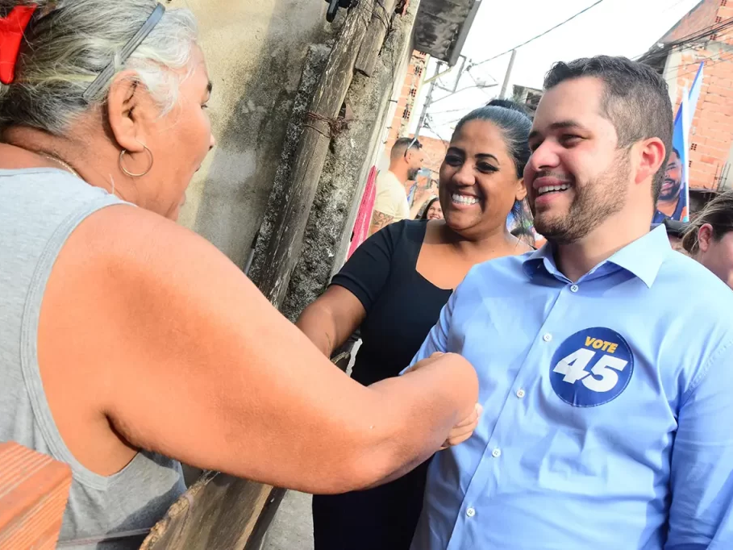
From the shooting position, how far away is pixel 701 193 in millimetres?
11890

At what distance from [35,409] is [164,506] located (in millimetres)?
401

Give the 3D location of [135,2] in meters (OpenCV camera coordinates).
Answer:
(-0.45, -0.53, 1.12)

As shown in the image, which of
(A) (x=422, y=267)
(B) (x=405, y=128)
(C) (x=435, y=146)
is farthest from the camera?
(C) (x=435, y=146)

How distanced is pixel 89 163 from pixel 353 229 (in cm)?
326

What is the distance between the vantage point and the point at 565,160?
5.32 feet

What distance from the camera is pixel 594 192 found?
1582 millimetres

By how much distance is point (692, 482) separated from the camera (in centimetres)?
123

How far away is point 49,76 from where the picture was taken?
3.51 ft

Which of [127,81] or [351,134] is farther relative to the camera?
[351,134]

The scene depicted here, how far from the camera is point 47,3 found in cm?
107

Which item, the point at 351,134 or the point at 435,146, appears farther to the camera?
the point at 435,146

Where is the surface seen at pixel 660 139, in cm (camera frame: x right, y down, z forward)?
(82, -38, 163)

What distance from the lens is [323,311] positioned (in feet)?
7.15

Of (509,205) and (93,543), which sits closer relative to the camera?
(93,543)

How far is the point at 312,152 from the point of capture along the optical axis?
2884mm

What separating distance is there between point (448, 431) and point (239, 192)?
225 centimetres

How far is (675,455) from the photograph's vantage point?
50.6 inches

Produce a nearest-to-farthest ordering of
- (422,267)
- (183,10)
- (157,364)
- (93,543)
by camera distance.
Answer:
(157,364), (93,543), (183,10), (422,267)

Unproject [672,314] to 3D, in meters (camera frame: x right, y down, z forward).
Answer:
(0.72, 0.09, 1.36)

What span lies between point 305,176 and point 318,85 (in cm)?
45

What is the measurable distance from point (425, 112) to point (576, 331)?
2931cm

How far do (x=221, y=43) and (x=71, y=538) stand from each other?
2.65 m
